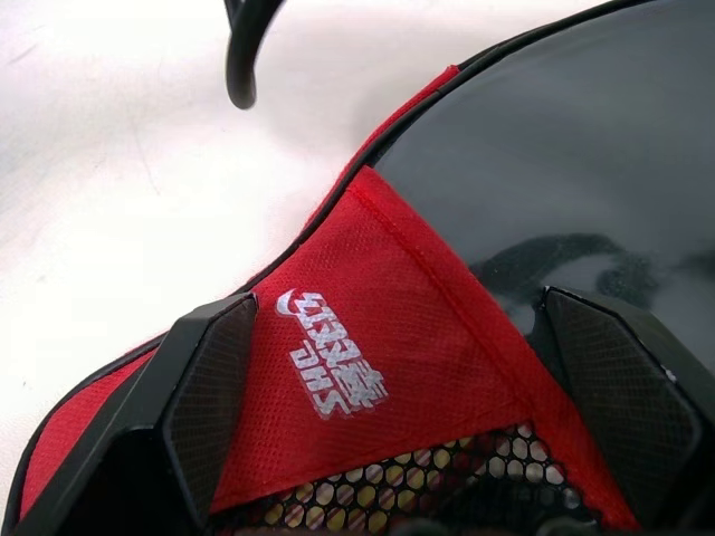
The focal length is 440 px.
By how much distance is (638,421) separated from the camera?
2.68 inches

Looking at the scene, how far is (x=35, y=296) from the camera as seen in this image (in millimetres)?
137

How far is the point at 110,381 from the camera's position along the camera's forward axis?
0.346ft

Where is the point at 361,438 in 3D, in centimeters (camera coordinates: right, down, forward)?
(0.2, 3.4, 8.9)

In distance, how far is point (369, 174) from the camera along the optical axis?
0.115 metres

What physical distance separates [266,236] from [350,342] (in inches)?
2.28

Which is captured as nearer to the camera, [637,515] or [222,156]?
[637,515]

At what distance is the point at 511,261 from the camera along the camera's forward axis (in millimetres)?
106

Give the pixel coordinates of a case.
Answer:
[580,145]

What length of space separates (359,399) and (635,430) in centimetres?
4.9

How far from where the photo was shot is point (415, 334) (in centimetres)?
9.5

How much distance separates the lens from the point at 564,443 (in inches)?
3.25

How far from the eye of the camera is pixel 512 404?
0.087m

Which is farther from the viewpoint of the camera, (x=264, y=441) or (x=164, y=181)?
(x=164, y=181)

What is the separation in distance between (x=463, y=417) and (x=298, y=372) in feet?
0.115

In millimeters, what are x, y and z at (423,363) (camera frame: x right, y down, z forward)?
(15, 20, 92)

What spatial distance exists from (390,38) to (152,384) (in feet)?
0.544
